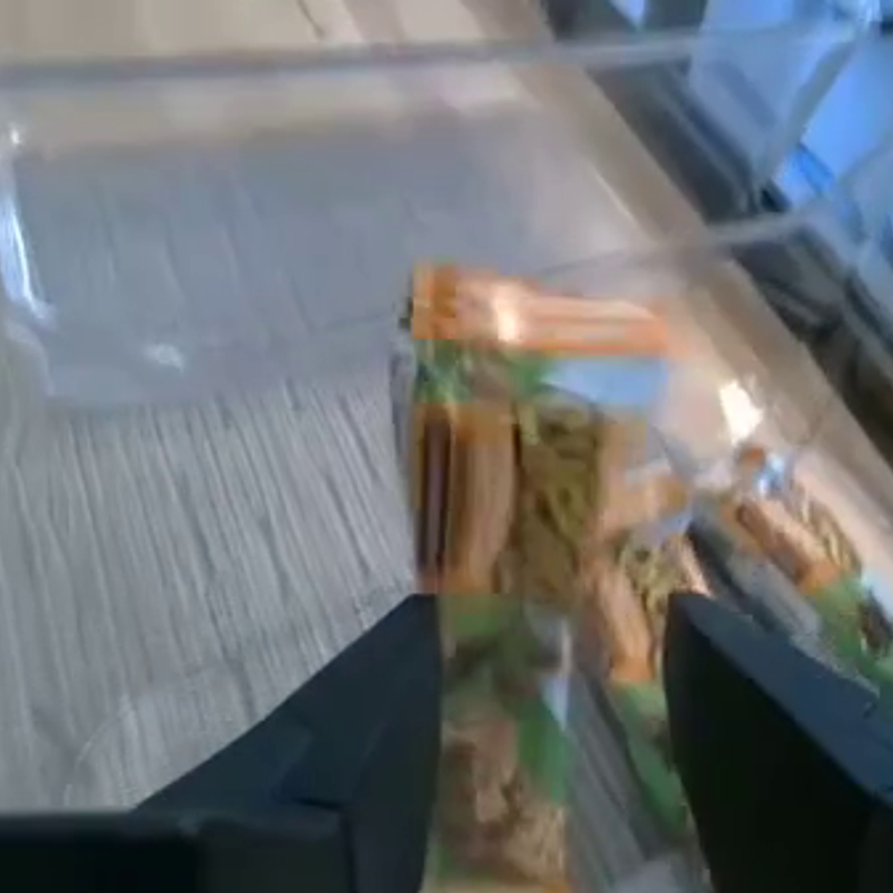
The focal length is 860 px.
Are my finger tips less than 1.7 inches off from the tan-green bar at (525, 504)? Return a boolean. True
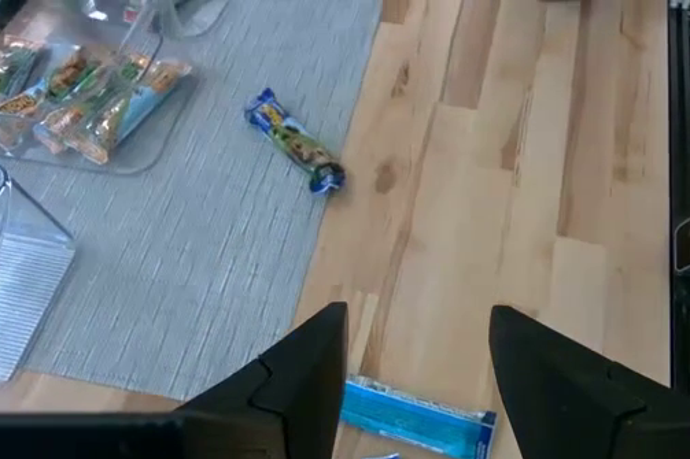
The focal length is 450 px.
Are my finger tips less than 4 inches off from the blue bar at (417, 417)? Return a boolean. False
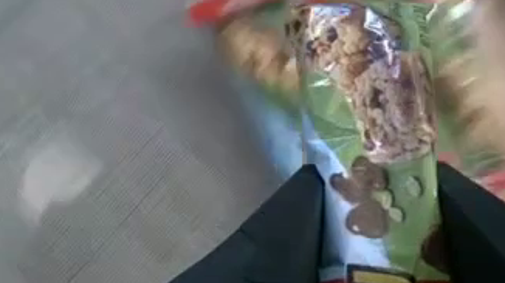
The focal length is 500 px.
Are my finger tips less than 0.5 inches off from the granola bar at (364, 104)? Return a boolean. False
